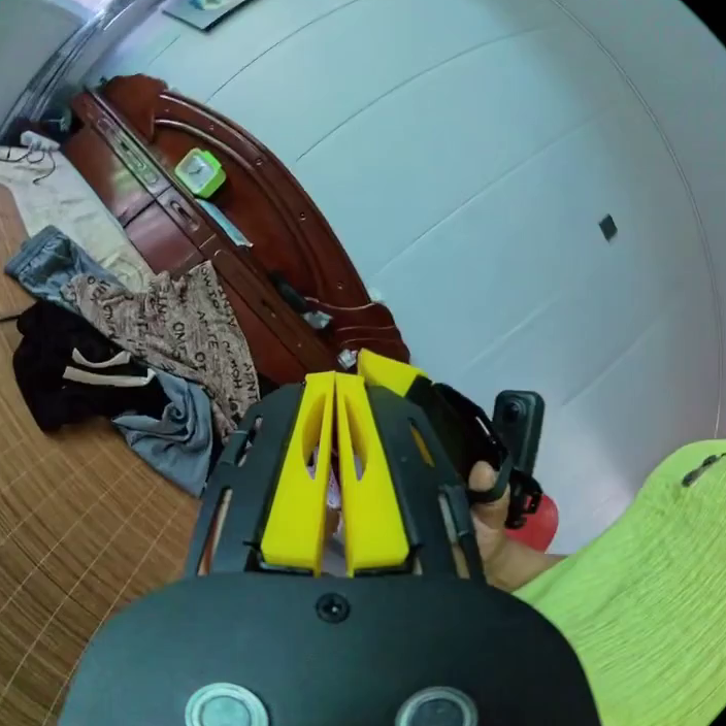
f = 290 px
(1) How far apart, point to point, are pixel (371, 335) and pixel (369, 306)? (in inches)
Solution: 4.7 in.
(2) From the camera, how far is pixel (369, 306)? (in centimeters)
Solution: 118.1 cm.
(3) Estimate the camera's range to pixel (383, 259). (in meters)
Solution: 1.162 m.
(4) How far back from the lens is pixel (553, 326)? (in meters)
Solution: 1.223 m.
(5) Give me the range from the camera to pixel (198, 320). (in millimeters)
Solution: 907 mm.
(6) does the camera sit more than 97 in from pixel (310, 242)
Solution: Nope.
